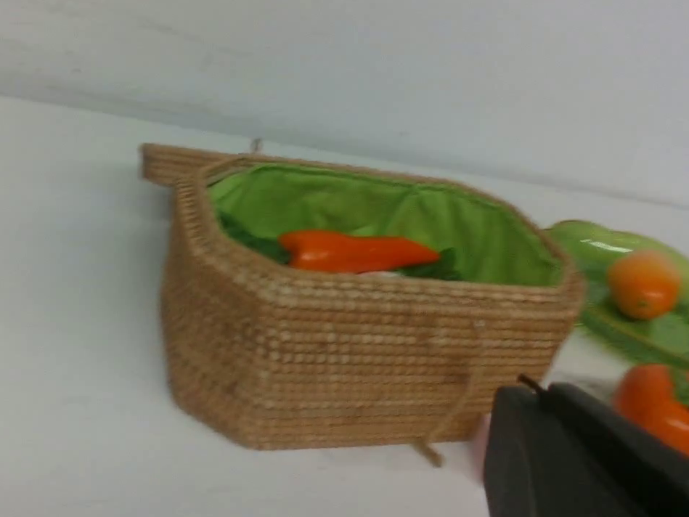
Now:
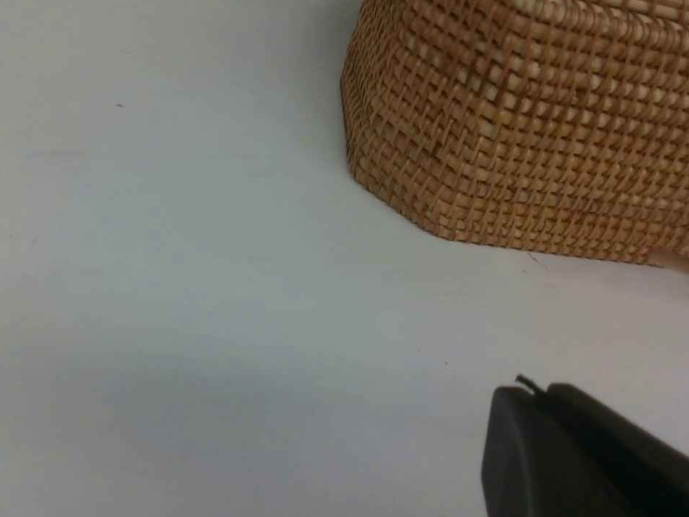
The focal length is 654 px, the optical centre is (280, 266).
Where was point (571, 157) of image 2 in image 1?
[331, 384]
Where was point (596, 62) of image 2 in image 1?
[328, 325]
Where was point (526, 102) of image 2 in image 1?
[287, 355]
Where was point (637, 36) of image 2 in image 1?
[349, 307]
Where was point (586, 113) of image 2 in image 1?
[332, 356]
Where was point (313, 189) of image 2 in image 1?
[142, 424]
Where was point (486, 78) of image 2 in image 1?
[255, 341]
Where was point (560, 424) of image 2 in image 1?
on the gripper
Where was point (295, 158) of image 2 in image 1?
[127, 395]
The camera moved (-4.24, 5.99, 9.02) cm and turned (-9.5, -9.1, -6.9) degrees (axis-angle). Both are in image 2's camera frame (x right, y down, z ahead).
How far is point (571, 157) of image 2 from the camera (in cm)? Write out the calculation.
In image 1: (331, 384)
Lens distortion: small
Without the rotation = (331, 384) rotated by (9.5, 9.1, 6.9) degrees = (428, 287)
Disparity in x = 428 - 571 = -143 px
Pixels from centre = 428 - 280 = 148 px
Depth = (focal length * move right - pixels from centre * move ahead) / disparity = (654 * (-4.24) - 148 * 9.02) / (-143) = (-2772.96 - 1334.96) / (-143) = -4107.92 / (-143) = 28.7 cm
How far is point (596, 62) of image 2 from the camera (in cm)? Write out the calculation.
In image 1: (328, 325)
Lens distortion: small
Without the rotation = (328, 325) rotated by (9.5, 9.1, 6.9) degrees = (433, 228)
Disparity in y = 228 - 62 = 166 px
Pixels from centre = 228 - 266 = -38 px
Depth = (focal length * move down - pixels from centre * move ahead) / disparity = (654 * 5.99 - (-38) * 9.02) / 166 = (3917.46 - (-342.76)) / 166 = 4260.22 / 166 = 25.7 cm
